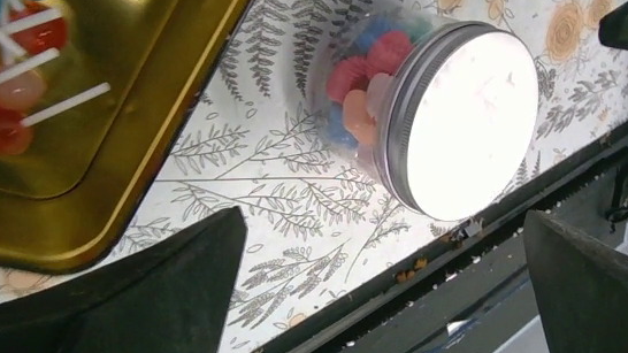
* **end effector to the jar at [421, 81] axial:** 5 cm
* **the gold tin at [29, 210] lateral side:** left
